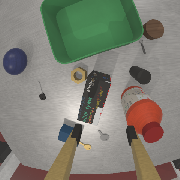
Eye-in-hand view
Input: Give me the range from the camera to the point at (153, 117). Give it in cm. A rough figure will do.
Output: 14 centimeters
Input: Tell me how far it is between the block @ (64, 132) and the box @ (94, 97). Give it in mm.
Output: 151 millimeters
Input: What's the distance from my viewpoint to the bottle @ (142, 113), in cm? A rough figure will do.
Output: 15 centimeters
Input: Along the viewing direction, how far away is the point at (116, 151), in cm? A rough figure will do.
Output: 32 centimeters
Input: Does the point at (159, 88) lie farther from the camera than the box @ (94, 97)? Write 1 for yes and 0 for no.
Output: 1
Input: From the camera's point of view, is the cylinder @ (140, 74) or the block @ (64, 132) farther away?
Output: the block
